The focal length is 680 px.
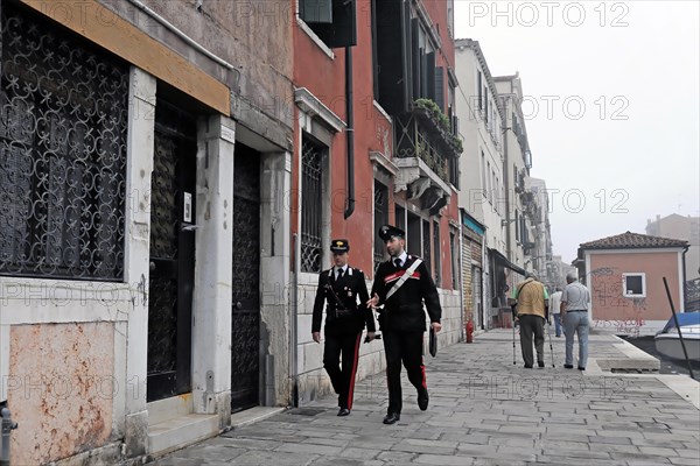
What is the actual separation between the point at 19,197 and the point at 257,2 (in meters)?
3.66

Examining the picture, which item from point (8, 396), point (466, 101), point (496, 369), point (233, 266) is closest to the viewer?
point (8, 396)

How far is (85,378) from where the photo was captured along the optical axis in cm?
420

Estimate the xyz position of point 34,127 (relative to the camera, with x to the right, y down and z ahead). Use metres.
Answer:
(-1.87, -0.63, 4.02)

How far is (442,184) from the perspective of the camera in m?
14.6

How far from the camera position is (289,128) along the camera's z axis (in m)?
7.36

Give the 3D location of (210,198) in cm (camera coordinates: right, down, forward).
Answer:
(-121, -30, 588)

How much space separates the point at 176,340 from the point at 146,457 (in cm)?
118

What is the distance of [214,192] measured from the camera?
588 centimetres

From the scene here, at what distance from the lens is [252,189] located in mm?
7141

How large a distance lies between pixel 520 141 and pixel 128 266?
4476cm

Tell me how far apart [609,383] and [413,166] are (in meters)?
4.93

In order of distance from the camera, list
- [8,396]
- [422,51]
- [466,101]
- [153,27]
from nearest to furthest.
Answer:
[8,396], [153,27], [422,51], [466,101]

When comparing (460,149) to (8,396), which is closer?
(8,396)

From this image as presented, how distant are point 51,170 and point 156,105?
1549 mm

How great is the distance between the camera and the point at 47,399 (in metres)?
3.89

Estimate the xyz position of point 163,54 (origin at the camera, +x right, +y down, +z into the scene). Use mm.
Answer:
(-1401, -1349, 5098)

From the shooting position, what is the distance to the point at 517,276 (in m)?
40.9

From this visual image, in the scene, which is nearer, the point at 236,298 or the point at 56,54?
the point at 56,54

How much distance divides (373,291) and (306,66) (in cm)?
290

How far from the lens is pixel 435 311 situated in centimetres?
657

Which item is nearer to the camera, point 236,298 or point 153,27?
point 153,27

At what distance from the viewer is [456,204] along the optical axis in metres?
19.0
